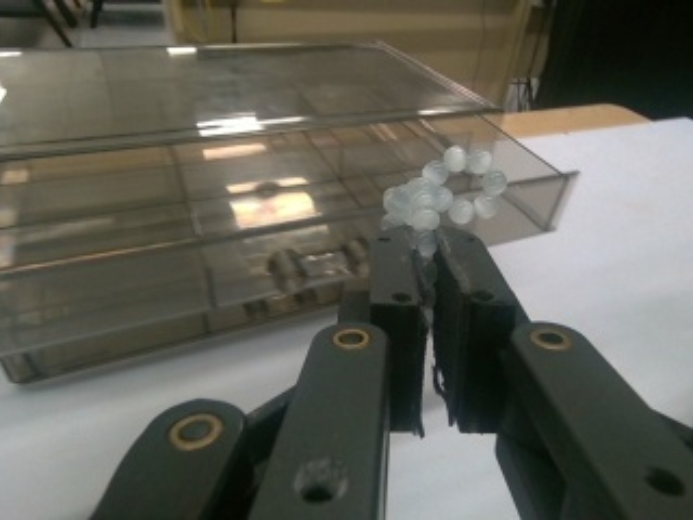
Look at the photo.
Checking: how far is point (490,141) from my camera right now, in inches? Answer in a sentence. The camera depth at point (490,141) is 9.0 in.
whats closer to the camera point (538,365) or point (427,258)
Answer in a sentence. When point (538,365) and point (427,258) are compared by distance to the camera, the closer is point (538,365).
how far point (538,365) from point (490,141)
Use inches. Answer in a sentence. The direct distance between point (538,365) and point (490,141) works out to 7.2 in.
Which is closer: point (548,254), point (79,109)? Answer in a sentence. Comparing how far point (548,254) and point (79,109) are from the camera, the nearer is point (79,109).
